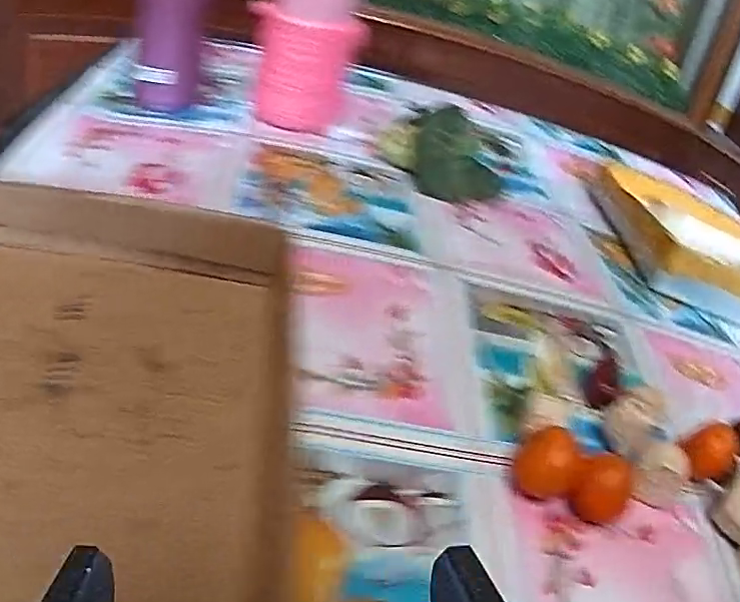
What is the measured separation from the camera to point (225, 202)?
39.2cm

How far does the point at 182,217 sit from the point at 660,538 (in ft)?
0.95

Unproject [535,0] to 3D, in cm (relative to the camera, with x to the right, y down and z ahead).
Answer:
(42.3, -74.2, 135.2)

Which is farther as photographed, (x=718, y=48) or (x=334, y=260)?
(x=718, y=48)

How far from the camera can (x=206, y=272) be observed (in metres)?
0.32

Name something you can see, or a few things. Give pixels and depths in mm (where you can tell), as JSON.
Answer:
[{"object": "yellow box", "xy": [718, 246]}, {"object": "pink container", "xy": [312, 41], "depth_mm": 467}]

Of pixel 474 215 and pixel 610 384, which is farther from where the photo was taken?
pixel 474 215

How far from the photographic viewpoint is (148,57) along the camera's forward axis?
470mm

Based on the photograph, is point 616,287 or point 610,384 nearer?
point 610,384

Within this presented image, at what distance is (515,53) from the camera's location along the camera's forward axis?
1.34 metres

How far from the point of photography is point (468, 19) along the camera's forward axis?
134.0 centimetres

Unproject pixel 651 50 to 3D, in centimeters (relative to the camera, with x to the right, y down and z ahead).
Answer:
(74.8, -66.9, 140.2)

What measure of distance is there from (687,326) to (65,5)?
4.433ft

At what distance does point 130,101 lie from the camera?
495mm

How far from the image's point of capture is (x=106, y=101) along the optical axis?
1.576 feet

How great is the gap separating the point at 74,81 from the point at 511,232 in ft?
1.32

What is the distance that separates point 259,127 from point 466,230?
19.8 centimetres

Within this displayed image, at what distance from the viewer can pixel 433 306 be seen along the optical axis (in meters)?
0.36
